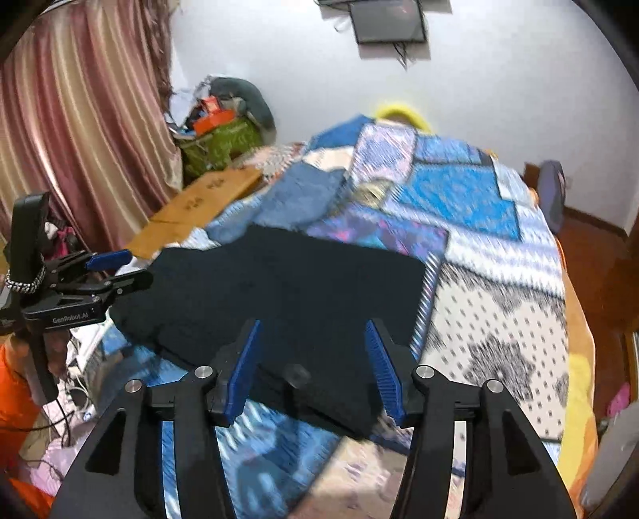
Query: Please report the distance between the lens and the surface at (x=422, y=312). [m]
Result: 0.253 meters
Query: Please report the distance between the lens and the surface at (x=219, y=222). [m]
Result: 0.562 meters
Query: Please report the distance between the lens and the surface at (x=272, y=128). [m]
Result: 1.631 meters
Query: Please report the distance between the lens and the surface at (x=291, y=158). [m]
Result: 1.021 meters
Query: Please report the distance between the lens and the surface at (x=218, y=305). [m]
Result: 0.259 meters
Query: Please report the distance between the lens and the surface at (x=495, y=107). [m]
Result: 0.899 meters
